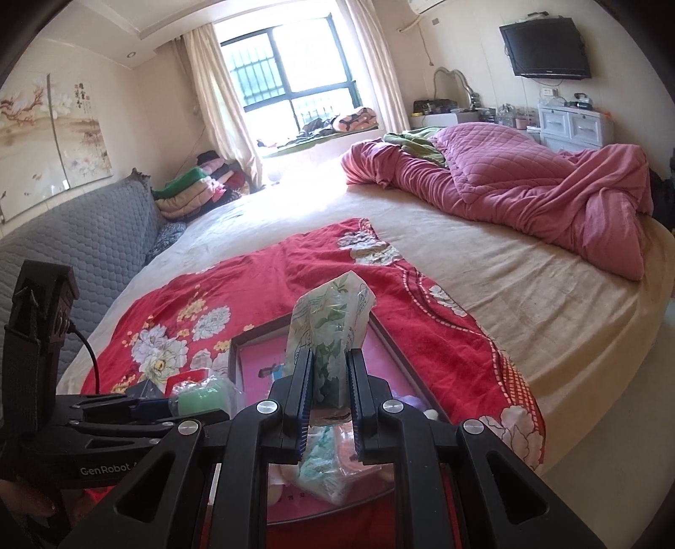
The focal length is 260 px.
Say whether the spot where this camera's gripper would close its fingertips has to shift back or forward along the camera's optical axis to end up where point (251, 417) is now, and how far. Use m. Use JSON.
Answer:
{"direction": "back", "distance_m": 0.057}

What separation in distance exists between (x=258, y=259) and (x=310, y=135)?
2.785m

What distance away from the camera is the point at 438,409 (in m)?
0.225

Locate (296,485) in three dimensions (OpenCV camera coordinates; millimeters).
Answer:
(-35, 193, 202)

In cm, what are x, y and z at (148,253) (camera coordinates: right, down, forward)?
(-114.7, -22.5, 131.9)

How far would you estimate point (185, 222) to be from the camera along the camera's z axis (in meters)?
1.744

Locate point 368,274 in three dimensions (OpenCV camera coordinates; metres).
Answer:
(0.067, -0.027, 0.477)

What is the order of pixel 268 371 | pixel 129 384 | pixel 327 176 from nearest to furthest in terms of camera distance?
1. pixel 268 371
2. pixel 129 384
3. pixel 327 176

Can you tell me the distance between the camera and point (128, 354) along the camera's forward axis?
51.7 centimetres

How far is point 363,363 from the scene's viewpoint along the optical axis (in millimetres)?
105

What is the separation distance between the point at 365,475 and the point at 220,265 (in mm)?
702

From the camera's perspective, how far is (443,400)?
253mm

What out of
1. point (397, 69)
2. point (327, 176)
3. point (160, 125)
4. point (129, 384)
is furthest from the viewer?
point (397, 69)

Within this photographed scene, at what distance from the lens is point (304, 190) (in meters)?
1.322

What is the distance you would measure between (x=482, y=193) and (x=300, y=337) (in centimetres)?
62.2

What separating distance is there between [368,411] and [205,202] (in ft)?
6.825

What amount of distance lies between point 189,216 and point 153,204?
32.9 centimetres

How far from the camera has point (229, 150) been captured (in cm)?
229.4

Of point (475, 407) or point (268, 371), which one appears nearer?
point (475, 407)

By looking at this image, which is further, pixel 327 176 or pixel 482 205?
pixel 327 176

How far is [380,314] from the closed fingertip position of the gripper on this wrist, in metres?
0.281

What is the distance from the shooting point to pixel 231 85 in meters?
1.952

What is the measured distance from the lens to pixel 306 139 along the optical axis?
273.9 centimetres

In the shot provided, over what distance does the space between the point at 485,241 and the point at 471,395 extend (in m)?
0.373

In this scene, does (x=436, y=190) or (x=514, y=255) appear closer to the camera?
(x=514, y=255)

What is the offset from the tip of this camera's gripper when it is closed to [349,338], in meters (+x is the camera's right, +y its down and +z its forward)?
(0.007, -0.014, -0.013)

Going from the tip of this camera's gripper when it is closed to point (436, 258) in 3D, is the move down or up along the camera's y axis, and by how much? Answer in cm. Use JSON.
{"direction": "up", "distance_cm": 9.9}
